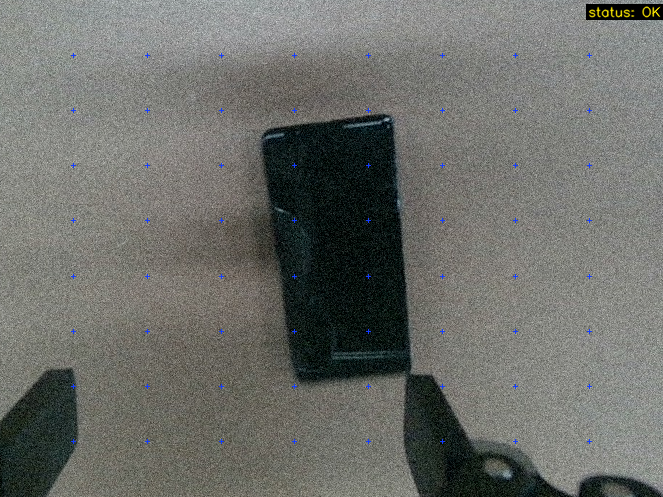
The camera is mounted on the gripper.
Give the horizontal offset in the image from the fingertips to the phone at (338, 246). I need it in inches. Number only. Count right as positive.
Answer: 1.7
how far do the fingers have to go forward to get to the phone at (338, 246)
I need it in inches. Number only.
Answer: 6.0
